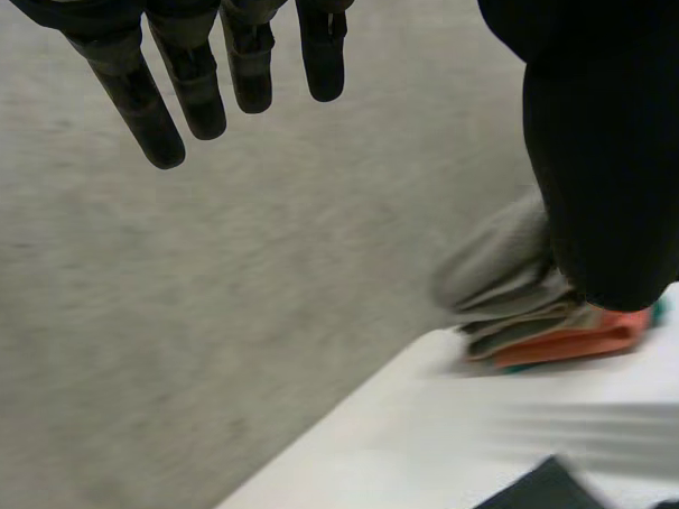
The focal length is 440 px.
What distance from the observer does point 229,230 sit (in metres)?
0.719

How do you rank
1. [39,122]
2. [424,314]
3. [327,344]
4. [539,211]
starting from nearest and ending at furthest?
[539,211] → [39,122] → [327,344] → [424,314]

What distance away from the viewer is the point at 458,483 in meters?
0.394

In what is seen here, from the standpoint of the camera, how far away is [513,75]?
148.3cm

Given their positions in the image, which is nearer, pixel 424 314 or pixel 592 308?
pixel 592 308

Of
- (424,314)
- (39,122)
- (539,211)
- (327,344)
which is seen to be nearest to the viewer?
(539,211)

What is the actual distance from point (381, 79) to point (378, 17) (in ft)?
0.611

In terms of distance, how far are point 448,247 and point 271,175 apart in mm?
467

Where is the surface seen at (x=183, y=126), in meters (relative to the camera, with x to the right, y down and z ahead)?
(-0.256, -0.210, 0.719)

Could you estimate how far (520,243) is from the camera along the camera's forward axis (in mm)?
466

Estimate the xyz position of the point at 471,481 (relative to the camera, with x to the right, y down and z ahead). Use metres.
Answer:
(0.118, 0.203, 0.389)

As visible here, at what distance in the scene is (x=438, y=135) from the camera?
1.136m

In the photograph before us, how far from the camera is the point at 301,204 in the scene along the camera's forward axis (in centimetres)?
82.1

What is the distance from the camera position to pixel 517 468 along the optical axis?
1.239 feet

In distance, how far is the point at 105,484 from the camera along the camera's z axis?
1.737ft

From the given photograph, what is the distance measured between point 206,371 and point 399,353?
0.387 m

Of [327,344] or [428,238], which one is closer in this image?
[327,344]

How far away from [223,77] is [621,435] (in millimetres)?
768

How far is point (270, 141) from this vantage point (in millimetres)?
816

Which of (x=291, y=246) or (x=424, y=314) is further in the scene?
(x=424, y=314)

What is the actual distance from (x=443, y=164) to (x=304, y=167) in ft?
1.401

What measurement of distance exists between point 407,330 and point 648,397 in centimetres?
52.7

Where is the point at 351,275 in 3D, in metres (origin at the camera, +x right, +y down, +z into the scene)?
(0.022, 0.040, 0.846)
